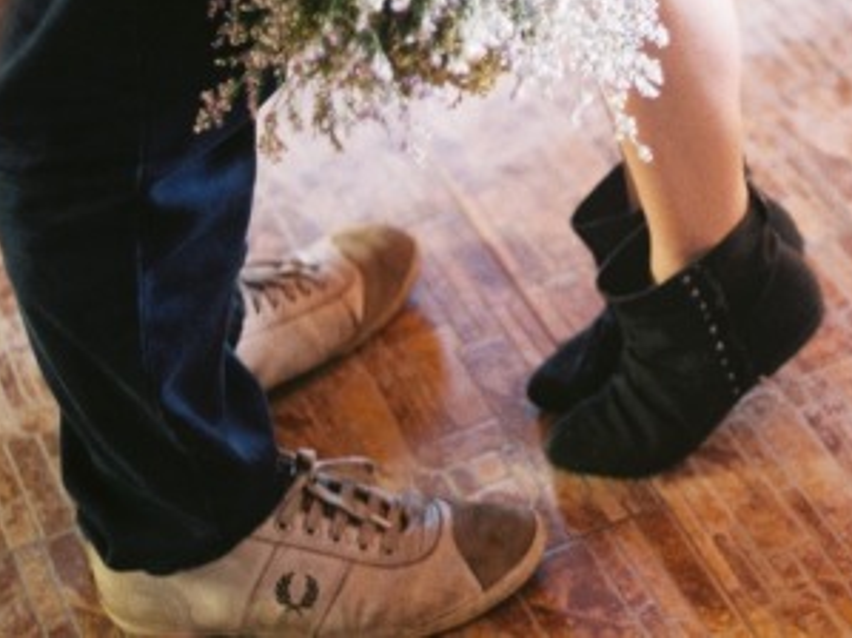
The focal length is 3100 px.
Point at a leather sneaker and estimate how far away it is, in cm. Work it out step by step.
Position in the image: (340, 565)
Opposite edges: (101, 599), (545, 536)
Size in the image = sqrt((545 - 101)^2 + (599 - 536)^2) = 448 px
True size ≈ 29.1 cm
Depth = focal length * true size / size in the image = 3100 * 29.1 / 448 = 201.4 cm
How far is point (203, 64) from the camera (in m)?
1.804
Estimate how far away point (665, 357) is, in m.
2.064
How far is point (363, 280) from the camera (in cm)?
226.4
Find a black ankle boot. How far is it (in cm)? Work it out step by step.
Position in the image: (688, 348)
Opposite edges: (574, 471), (785, 243)
Size in the image = sqrt((785 - 574)^2 + (471 - 243)^2) = 311 px
True size ≈ 20.7 cm
Depth = focal length * true size / size in the image = 3100 * 20.7 / 311 = 206.3 cm
